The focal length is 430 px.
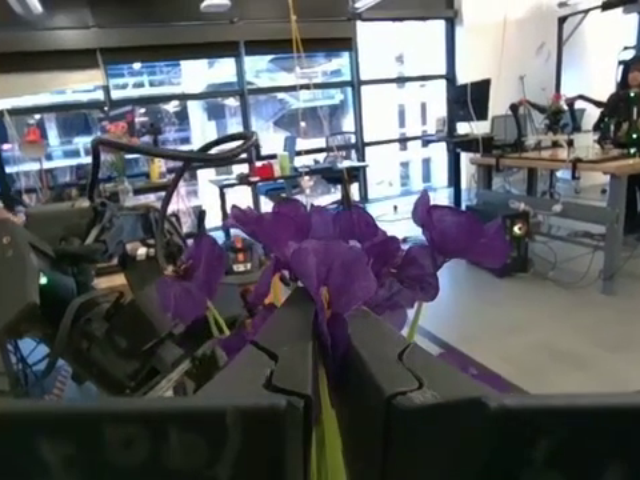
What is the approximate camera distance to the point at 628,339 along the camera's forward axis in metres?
2.382

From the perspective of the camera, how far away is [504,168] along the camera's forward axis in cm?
355.9

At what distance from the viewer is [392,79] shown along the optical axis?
504.9 centimetres

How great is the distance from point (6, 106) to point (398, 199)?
4.223 m

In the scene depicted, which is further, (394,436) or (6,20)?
(6,20)

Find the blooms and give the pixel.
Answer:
[328,260]

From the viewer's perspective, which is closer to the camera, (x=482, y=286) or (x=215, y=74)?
(x=482, y=286)

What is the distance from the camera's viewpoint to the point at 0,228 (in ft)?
0.820

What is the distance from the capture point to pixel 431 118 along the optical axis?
5200 mm

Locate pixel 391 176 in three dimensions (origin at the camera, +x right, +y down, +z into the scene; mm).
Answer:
(827, -747, 5170)

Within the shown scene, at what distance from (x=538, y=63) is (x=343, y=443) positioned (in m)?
5.048

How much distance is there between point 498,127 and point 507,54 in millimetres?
1359

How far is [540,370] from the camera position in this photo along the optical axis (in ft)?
7.163

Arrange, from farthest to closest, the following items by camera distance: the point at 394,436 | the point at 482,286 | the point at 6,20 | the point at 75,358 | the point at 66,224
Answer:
1. the point at 6,20
2. the point at 482,286
3. the point at 66,224
4. the point at 75,358
5. the point at 394,436

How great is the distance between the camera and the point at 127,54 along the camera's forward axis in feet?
13.881

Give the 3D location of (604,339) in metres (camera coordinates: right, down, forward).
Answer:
(1.503, 0.526, 2.401)

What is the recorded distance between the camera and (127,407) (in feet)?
0.111

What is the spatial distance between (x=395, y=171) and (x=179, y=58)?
106.45 inches
